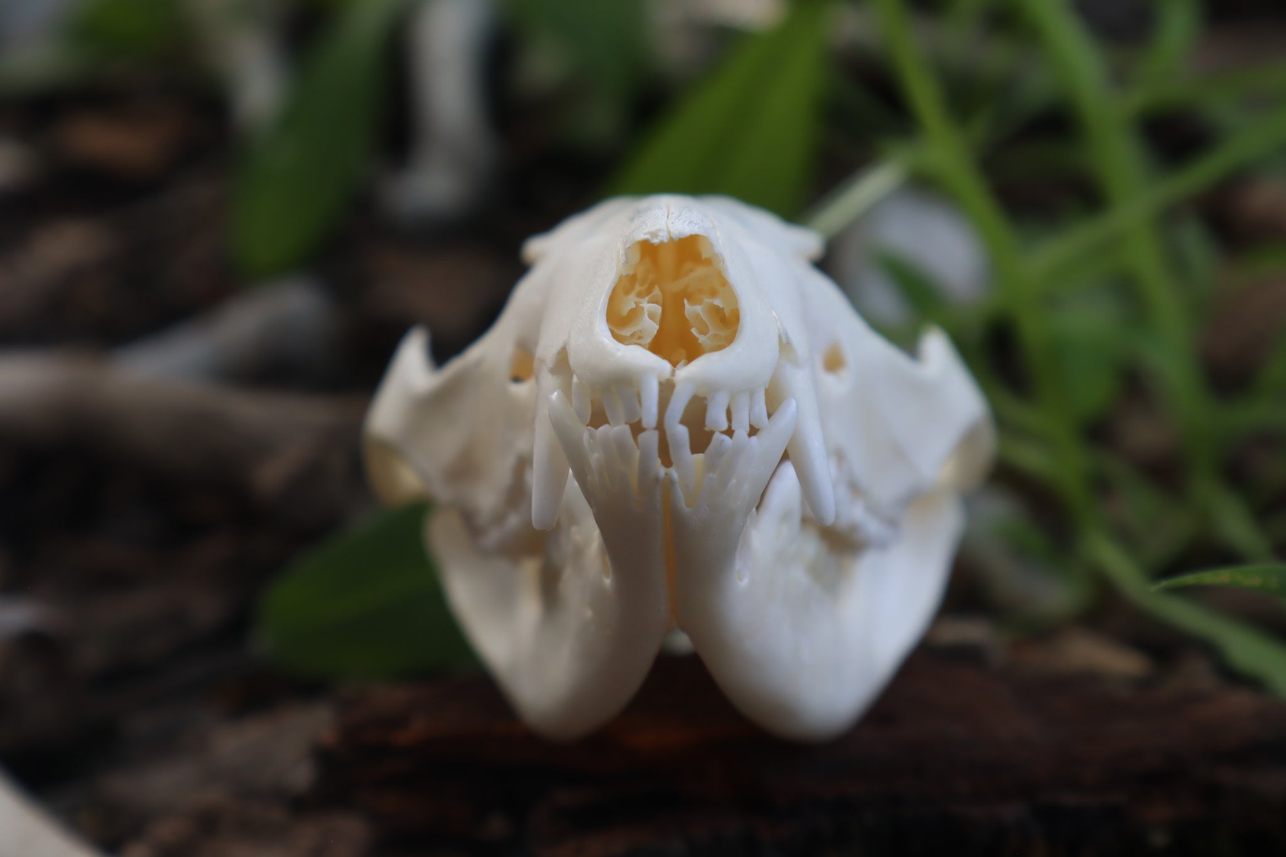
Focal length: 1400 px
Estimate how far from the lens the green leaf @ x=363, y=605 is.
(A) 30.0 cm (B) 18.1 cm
B

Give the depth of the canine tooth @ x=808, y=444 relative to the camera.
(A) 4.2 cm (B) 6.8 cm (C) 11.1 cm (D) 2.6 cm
C

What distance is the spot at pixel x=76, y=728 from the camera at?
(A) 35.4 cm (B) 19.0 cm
B

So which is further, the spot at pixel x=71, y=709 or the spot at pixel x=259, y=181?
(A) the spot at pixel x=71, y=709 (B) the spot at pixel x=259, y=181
B

